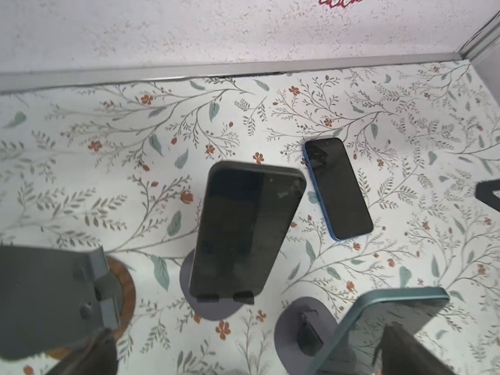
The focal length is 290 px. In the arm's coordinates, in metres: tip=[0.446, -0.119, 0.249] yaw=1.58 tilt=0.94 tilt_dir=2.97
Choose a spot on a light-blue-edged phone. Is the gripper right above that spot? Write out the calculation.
Light-blue-edged phone: at (344, 359)
Spot straight below the gripper: (195, 335)
Offset right in the picture ≈ 0.122 m
Offset up in the picture ≈ -0.018 m
Picture right, in the arm's axes = (cos(yaw), sin(yaw)) = (cos(1.58), sin(1.58)) = (-0.009, 1.000)
Picture up, in the arm's axes = (-sin(yaw), cos(yaw)) = (-1.000, -0.009)
Move = offset right * picture right + offset up * picture up = 0.122 * (-0.009, 1.000) + (-0.018) * (-1.000, -0.009) = (0.017, 0.122) m
Goal = tip + move = (0.446, -0.119) + (0.017, 0.122) = (0.463, 0.003) m
Distance to move = sqrt(0.017^2 + 0.122^2) = 0.123 m
Lined up (within 0.02 m)? 0.123 >= 0.02, so no
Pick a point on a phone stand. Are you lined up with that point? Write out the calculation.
Phone stand: at (58, 295)
Spot straight below the gripper: (195, 335)
Offset right in the picture ≈ -0.109 m
Offset up in the picture ≈ 0.027 m
Picture right, in the arm's axes = (cos(yaw), sin(yaw)) = (cos(1.58), sin(1.58)) = (-0.009, 1.000)
Picture up, in the arm's axes = (-sin(yaw), cos(yaw)) = (-1.000, -0.009)
Move = offset right * picture right + offset up * picture up = -0.109 * (-0.009, 1.000) + 0.027 * (-1.000, -0.009) = (-0.026, -0.109) m
Goal = tip + move = (0.446, -0.119) + (-0.026, -0.109) = (0.420, -0.228) m
Distance to move = sqrt((-0.026)^2 + (-0.109)^2) = 0.112 m
Lined up (within 0.02 m)? 0.112 >= 0.02, so no
